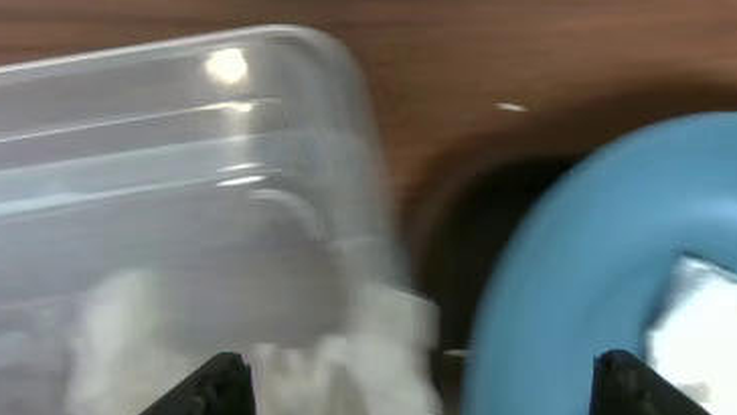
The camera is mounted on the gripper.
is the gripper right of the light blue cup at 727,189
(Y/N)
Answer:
N.
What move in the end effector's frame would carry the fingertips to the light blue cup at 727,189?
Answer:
4.7in right, 2.0in down, 5.9in forward.
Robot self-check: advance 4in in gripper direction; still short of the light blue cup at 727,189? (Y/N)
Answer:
Y.
